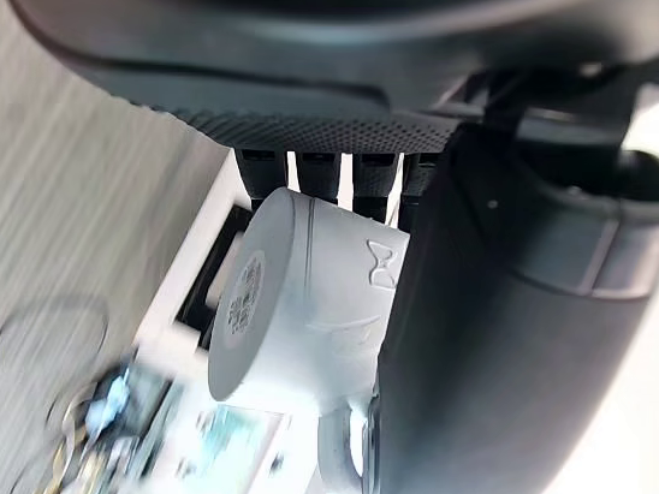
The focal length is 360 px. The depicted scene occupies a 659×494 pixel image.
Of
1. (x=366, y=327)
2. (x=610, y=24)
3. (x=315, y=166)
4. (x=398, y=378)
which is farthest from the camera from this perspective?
(x=315, y=166)

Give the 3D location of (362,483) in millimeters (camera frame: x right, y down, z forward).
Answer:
(8, 55, 82)

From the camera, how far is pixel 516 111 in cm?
4.3

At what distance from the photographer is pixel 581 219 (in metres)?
0.038

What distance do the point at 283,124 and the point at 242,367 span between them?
64 mm

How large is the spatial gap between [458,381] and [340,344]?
0.147 feet

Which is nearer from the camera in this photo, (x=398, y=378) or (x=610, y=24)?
(x=610, y=24)

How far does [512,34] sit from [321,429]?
0.096 meters

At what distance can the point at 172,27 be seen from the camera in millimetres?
44

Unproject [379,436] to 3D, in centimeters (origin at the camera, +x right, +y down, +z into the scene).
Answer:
(1.0, 3.7, 6.9)

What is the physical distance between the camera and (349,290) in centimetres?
9.6

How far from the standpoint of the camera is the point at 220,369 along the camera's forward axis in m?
0.113

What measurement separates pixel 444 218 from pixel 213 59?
0.037m

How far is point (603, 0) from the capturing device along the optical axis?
0.118 ft

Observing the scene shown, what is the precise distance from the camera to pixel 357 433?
0.094 meters

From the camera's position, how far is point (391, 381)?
0.063m

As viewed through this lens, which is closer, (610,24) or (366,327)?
(610,24)

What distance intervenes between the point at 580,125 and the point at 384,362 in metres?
0.048

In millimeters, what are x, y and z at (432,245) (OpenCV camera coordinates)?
(15, 0, 53)

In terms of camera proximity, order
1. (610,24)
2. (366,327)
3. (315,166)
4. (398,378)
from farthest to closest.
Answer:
(315,166) → (366,327) → (398,378) → (610,24)

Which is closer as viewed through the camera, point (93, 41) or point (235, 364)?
point (93, 41)

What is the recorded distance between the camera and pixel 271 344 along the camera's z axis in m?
0.089
